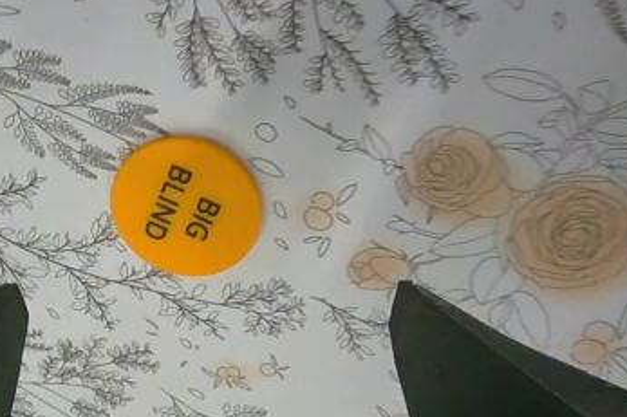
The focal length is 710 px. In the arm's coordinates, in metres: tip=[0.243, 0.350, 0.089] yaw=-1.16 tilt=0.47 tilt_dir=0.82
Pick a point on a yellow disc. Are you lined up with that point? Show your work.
Yellow disc: at (185, 197)
Where the gripper would land: (255, 170)
Gap right in the image ~ -0.021 m
Gap up in the image ~ -0.010 m
Image right, in the arm's axes = (cos(yaw), sin(yaw)) = (cos(-1.16), sin(-1.16)) = (0.399, -0.917)
Image up, in the arm's axes = (-sin(yaw), cos(yaw)) = (0.917, 0.399)
Move = gap right * image right + gap up * image up = -0.021 * (0.399, -0.917) + (-0.010) * (0.917, 0.399) = (-0.018, 0.015) m
Goal = tip + move = (0.243, 0.350) + (-0.018, 0.015) = (0.225, 0.365) m
Length of the move = sqrt((-0.018)**2 + 0.015**2) = 0.023 m
Lined up (within 0.02 m)? 0.023 >= 0.02, so no
